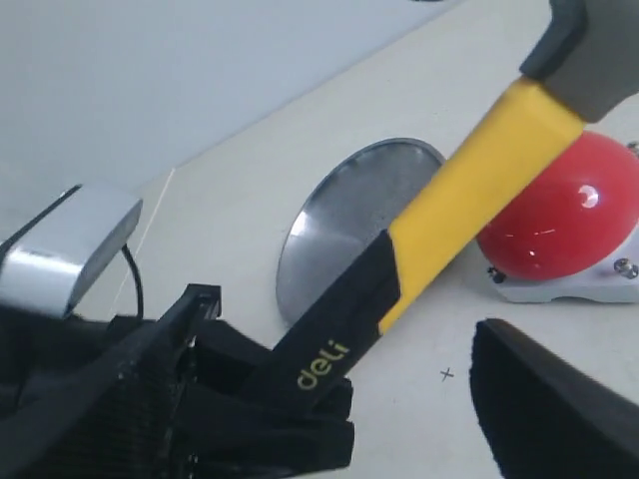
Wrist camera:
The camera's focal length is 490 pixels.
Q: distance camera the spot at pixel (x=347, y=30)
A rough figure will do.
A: around 62 cm
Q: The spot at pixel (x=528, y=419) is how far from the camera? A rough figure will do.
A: around 9 cm
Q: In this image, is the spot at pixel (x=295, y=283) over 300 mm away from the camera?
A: yes
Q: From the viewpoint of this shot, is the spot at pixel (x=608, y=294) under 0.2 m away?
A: no
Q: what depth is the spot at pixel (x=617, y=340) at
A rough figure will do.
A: around 26 cm
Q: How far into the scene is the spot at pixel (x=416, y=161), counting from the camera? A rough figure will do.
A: around 44 cm
